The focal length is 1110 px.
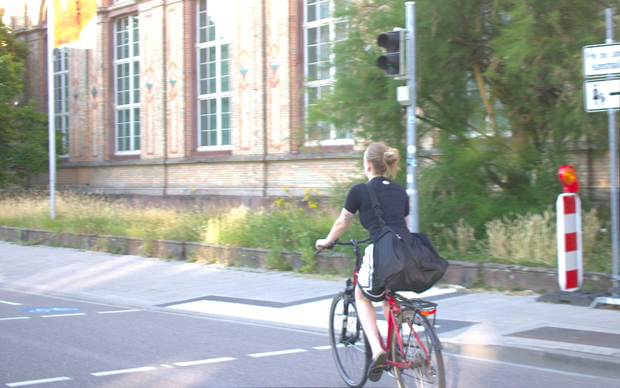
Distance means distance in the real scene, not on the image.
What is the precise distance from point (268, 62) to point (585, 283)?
16172 mm

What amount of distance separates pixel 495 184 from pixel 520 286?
240cm

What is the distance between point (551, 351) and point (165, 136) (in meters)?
23.0

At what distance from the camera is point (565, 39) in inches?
538

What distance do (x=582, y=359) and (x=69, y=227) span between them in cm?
1560

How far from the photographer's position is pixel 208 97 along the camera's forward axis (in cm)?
3021

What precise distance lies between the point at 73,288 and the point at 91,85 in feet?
65.4

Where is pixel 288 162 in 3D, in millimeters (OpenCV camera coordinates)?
(-460, -666, 26502)

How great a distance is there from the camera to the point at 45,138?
33709 mm

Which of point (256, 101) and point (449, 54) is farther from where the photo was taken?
point (256, 101)

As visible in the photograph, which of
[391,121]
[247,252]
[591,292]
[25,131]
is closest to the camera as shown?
[591,292]

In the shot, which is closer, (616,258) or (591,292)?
(591,292)

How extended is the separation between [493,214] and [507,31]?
2.60m

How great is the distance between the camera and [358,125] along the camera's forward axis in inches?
614

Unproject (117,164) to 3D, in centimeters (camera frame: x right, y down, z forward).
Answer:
(-581, -77, 3378)

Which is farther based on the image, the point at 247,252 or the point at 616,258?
the point at 247,252

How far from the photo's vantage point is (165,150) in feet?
103

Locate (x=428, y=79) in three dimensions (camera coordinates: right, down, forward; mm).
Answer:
(1615, -1469, 14825)

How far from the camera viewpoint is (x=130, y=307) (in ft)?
45.8

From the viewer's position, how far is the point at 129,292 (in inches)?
602

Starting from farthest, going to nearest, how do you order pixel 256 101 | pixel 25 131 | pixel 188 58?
pixel 25 131 → pixel 188 58 → pixel 256 101

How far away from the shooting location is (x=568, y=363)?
8.91 m

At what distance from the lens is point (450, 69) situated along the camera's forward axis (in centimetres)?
1555
